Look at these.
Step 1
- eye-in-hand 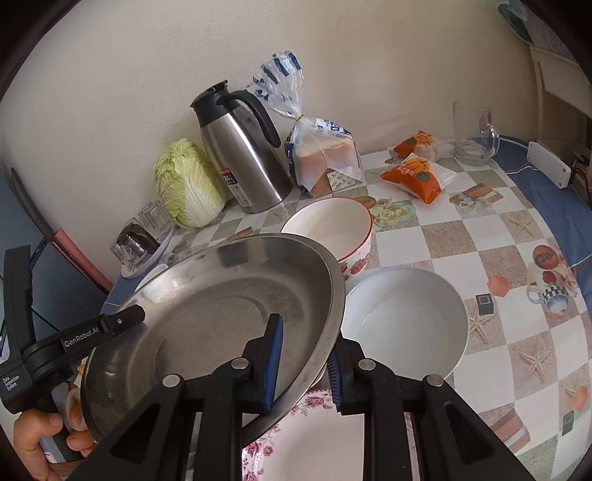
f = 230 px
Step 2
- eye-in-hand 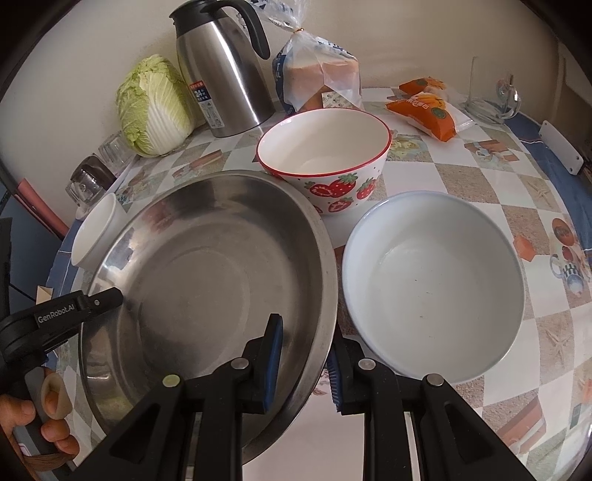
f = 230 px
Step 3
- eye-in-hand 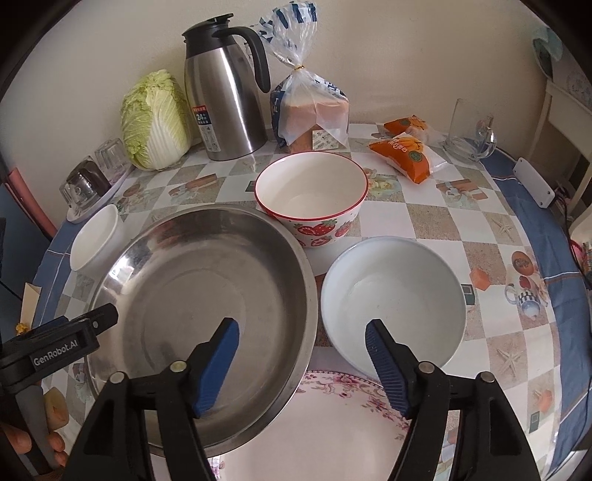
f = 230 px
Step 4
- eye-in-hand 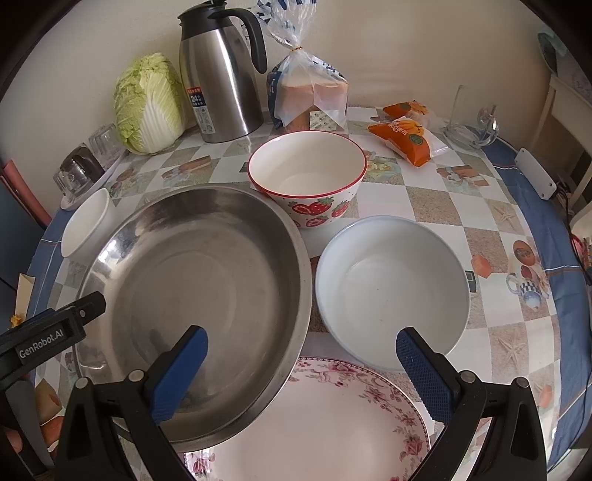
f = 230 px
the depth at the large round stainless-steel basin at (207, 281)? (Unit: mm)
179 mm

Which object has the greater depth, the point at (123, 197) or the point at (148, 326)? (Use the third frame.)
The point at (123, 197)

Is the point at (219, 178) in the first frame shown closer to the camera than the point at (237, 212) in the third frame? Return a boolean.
False

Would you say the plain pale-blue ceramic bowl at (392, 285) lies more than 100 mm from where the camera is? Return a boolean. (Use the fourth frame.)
True

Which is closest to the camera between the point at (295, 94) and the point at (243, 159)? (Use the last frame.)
The point at (295, 94)

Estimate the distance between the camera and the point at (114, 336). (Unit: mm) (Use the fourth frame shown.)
152 mm

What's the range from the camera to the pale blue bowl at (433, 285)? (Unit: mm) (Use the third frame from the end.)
135 mm

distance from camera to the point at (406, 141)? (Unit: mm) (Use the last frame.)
256 mm

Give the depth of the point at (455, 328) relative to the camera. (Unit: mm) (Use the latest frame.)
121 mm

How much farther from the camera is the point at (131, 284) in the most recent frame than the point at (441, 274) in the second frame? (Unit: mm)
49 mm

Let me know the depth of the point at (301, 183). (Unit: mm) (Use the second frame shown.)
149 mm

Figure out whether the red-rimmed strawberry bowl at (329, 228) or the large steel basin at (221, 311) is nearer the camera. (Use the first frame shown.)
The large steel basin

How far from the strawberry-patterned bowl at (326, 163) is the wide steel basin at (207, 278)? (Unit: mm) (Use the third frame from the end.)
171 mm

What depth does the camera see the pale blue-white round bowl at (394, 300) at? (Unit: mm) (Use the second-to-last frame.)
183 mm

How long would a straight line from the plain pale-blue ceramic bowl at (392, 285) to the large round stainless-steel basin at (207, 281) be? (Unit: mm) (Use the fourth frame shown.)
153 mm

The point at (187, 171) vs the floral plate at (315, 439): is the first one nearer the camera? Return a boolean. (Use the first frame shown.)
False

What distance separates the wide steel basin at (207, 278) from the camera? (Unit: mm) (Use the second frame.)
163 mm

